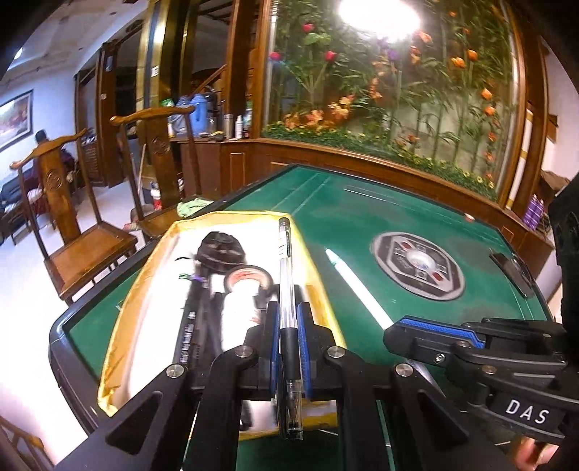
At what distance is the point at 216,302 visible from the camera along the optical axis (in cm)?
20.9

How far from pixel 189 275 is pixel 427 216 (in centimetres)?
58.4

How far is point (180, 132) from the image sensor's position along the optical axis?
4.908ft

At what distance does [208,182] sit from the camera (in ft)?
5.113

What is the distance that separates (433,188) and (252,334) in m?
1.410

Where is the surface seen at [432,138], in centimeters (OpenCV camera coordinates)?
(92.3, -70.2, 103.6)

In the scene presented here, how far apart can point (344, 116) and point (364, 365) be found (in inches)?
56.82

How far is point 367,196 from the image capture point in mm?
573

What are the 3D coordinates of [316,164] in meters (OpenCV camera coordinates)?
(0.195, -0.549, 1.340)

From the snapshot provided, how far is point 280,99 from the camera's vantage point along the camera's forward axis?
1.286 meters

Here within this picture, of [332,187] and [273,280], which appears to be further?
[332,187]

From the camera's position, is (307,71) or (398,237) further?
(307,71)

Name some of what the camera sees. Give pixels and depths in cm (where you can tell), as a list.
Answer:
- yellow-edged box [122, 319]: 15.1 cm
- clear black pen [285, 275]

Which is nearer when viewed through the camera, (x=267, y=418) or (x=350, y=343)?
(x=267, y=418)

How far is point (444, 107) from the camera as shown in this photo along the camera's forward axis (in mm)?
890

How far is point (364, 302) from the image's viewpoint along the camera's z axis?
10.30 inches

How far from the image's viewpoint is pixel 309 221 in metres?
0.422

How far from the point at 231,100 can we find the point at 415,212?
4.835 ft
